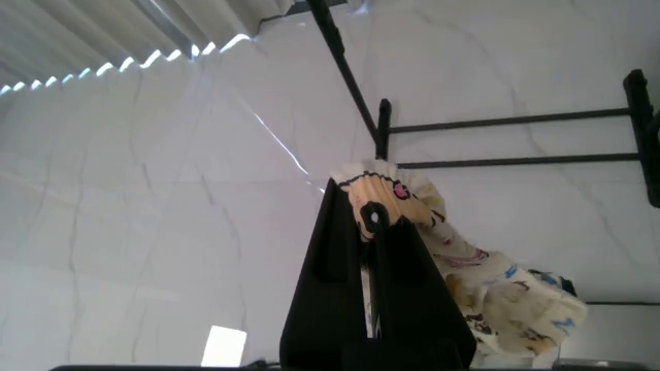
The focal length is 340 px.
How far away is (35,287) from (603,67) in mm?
2328

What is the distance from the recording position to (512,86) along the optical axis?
1.090 m

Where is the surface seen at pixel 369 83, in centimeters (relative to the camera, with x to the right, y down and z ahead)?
(16.2, -40.4, 130.2)

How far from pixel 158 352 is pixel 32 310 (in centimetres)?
74.5

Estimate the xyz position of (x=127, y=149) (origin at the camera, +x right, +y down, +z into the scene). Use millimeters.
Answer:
(-1000, -188, 1654)

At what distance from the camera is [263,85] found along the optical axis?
1506mm

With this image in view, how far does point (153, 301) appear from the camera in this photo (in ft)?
3.989

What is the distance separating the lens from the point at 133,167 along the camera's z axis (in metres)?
1.584

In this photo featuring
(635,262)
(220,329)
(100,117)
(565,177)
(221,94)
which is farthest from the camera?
(100,117)

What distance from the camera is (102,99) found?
192.1 cm

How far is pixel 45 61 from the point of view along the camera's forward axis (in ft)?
6.722

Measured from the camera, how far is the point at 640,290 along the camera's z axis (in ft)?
2.536

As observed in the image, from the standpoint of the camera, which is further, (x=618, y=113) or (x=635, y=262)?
(x=618, y=113)

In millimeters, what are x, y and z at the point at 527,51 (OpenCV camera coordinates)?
(674, -463, 1120)

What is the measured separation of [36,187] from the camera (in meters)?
1.799

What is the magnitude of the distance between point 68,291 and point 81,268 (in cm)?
9.8

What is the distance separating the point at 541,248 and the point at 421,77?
70.2 centimetres

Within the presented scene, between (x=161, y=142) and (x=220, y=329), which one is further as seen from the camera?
(x=161, y=142)

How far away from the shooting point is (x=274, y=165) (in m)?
1.295

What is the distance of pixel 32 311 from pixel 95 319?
0.389 meters

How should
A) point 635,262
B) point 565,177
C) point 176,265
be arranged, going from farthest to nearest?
1. point 176,265
2. point 565,177
3. point 635,262

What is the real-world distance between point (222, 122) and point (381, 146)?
77.6 centimetres

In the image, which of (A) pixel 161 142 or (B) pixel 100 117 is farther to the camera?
(B) pixel 100 117
